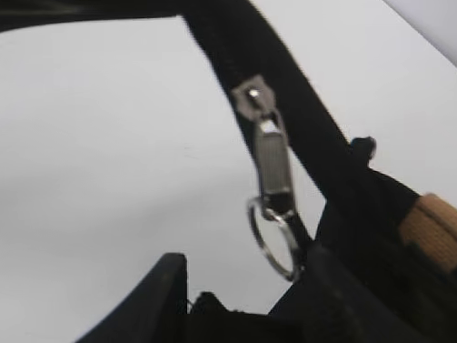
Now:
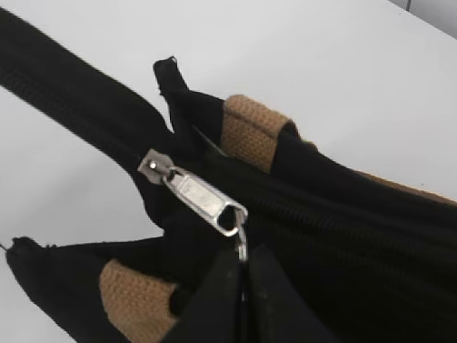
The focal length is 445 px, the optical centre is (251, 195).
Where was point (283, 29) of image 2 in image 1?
[398, 110]
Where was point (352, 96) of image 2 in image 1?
out of view
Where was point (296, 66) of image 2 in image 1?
[405, 151]
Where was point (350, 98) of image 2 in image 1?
[455, 200]
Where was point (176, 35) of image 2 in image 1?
hidden
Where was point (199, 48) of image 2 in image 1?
hidden
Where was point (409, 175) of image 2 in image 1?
out of view
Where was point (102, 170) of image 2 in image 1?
[189, 195]
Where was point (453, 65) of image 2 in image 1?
out of view
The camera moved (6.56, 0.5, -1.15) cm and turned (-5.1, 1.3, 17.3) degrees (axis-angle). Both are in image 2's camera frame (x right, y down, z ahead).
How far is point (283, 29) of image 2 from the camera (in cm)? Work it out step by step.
Match in image 1: (398, 110)
Lens distortion: small
Without the rotation = (398, 110) rotated by (5.1, -1.3, -17.3) degrees = (352, 30)
Disparity in x = 352 - 283 = 69 px
Pixels from centre = 352 - 251 = 101 px
Depth = (focal length · move right - pixels from centre · move ahead) / disparity = (445 · 6.56 - 101 · (-1.15)) / 69 = (2919.2 - (-116.15)) / 69 = 3035.35 / 69 = 44.0 cm
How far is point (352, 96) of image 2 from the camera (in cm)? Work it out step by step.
Match in image 1: out of view, so can't triangulate
Estimated depth ≈ 38.8 cm
